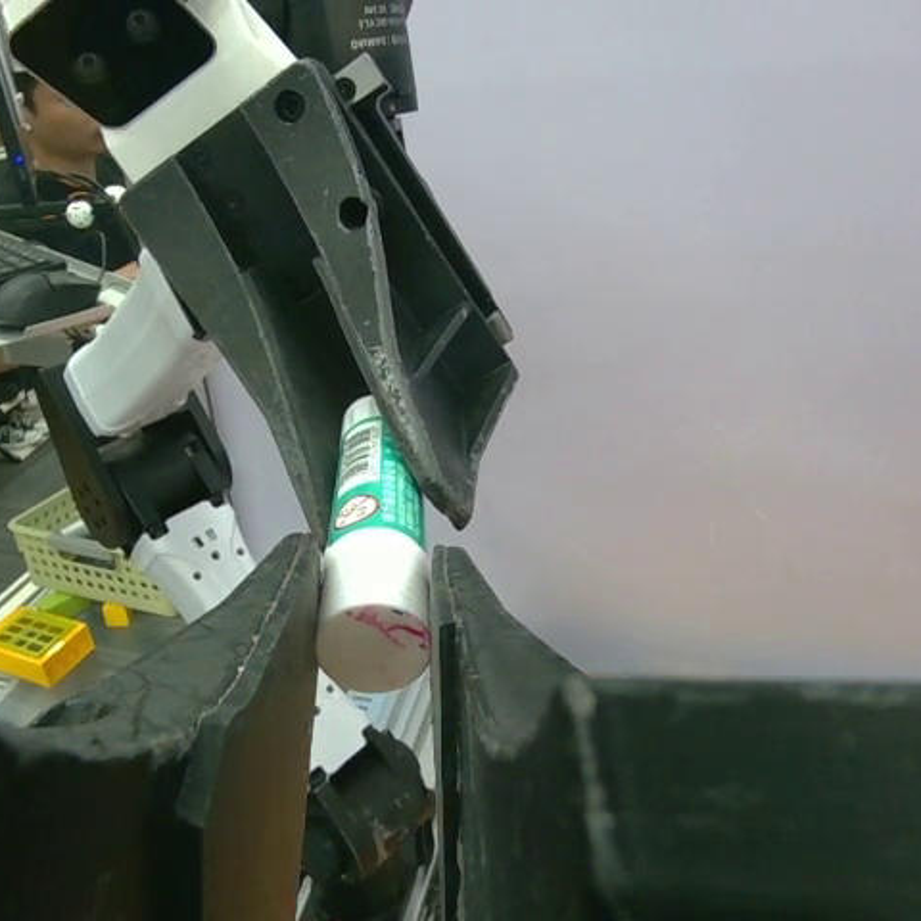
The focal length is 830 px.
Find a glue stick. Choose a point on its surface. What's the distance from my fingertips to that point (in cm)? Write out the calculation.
Where the fingertips would meet: at (376, 556), depth ≈ 14.9 cm
Glue stick: at (375, 561), depth ≈ 13.8 cm
Forward = object depth - fingertip depth = 13.8 - 14.9 = -1.1 cm
Right of the fingertips ≈ 0.0 cm
Down from the fingertips ≈ 0.0 cm
Distance = √(forward² + right² + down²) = √((-1.1)² + 0.0² + 0.0²) = 1.1 cm
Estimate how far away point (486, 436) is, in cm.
21.1
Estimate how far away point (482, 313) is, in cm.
23.5
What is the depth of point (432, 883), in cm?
60.4
